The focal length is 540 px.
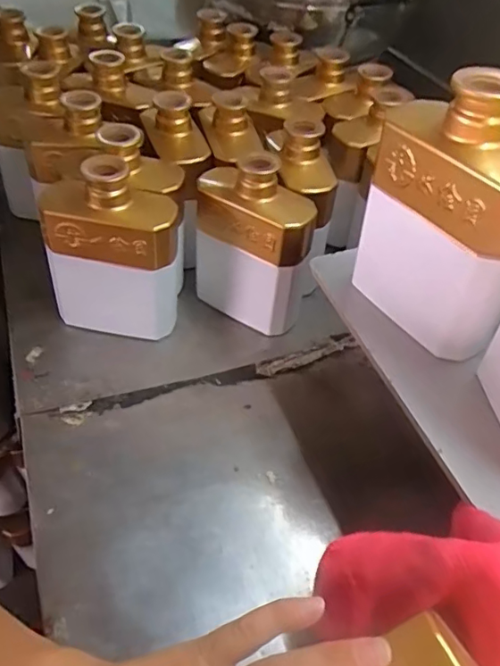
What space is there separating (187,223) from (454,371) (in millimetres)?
316

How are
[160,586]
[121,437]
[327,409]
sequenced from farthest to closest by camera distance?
[327,409], [121,437], [160,586]

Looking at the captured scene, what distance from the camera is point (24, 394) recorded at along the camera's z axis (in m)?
0.47

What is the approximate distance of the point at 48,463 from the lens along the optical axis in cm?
42.8

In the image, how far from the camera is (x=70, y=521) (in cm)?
39.7

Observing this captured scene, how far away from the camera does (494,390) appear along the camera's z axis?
337mm

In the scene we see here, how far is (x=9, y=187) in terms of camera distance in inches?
25.29

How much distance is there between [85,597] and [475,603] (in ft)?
0.81

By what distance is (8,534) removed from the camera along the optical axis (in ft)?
2.50

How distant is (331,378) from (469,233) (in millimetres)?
236

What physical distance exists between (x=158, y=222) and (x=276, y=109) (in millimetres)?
228

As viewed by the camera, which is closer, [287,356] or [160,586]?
[160,586]

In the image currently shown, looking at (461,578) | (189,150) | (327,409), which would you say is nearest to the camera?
(461,578)

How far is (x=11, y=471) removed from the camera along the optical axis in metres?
0.69

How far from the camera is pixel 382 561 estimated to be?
0.29 m

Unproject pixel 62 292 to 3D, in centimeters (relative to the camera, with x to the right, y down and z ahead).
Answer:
(-17.6, -3.8, 50.5)

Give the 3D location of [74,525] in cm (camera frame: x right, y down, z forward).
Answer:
(-12.9, 14.2, 39.5)

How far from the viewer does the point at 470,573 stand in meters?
0.25

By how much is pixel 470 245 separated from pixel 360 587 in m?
0.20

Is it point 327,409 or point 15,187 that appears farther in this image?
point 15,187

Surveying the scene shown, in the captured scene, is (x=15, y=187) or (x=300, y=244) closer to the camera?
(x=300, y=244)

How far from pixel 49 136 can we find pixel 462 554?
0.49 meters

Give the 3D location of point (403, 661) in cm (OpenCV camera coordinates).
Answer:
(6.2, 13.3, 21.8)
